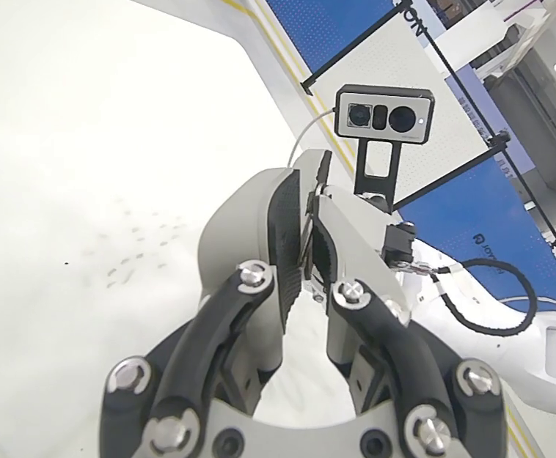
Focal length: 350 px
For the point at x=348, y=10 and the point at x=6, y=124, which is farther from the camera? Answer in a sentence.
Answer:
I think the point at x=348, y=10.
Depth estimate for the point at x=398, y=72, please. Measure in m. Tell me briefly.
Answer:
Looks like 2.609 m.
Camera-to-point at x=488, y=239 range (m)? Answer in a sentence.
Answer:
The point at x=488, y=239 sits about 2.709 m away.
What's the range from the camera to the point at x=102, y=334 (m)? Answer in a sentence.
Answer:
It's 0.264 m away.
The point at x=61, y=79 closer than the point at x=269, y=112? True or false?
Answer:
true
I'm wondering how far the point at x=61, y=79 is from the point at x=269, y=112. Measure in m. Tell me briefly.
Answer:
Roughly 0.393 m.
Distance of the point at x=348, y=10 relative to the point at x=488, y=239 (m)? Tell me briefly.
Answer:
2.182 m or so.
